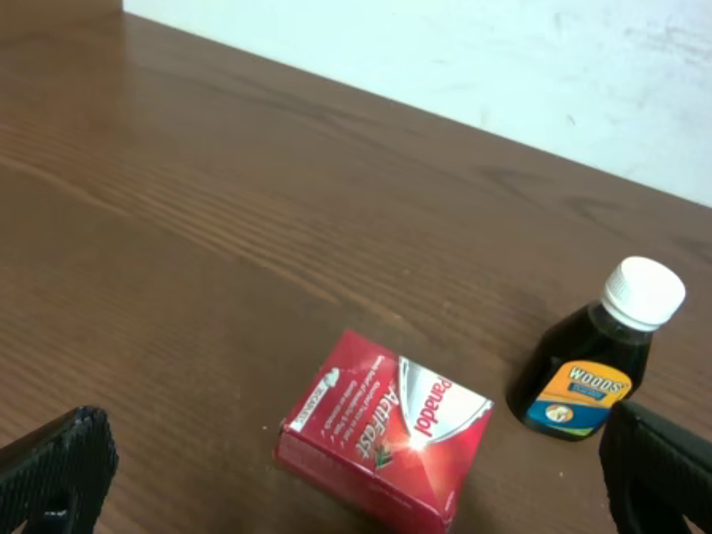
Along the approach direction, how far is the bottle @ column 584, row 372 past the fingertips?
13.5 cm.
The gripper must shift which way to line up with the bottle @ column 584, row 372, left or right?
Pretty sure it's right.
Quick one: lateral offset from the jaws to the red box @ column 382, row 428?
My estimate is 1.8 cm right.
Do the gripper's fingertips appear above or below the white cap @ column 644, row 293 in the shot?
In the shot, the gripper's fingertips are below the white cap @ column 644, row 293.
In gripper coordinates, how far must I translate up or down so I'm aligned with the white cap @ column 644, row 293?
Go 4.7 cm down.
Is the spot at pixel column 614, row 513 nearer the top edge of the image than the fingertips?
No.
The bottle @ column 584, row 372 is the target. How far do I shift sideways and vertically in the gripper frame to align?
It's 12.1 cm right and 9.8 cm down.
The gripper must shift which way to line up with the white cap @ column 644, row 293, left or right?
Should be right.
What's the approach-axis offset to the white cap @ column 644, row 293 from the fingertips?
That'd be 12.8 cm.
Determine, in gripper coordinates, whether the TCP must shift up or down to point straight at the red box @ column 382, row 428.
You'd move down.
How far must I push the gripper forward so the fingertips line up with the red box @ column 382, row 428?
Around 10.9 cm forward.
